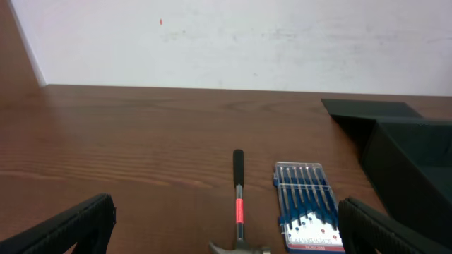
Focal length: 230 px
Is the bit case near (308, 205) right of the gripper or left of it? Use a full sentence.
Measured against the claw, the bit case near (308, 205) lies right.
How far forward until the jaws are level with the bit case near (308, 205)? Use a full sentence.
To be level with the bit case near (308, 205), the gripper must still advance 14.4cm.
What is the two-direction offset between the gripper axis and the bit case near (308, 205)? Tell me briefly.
You'd move 10.2cm to the right and 14.3cm down.
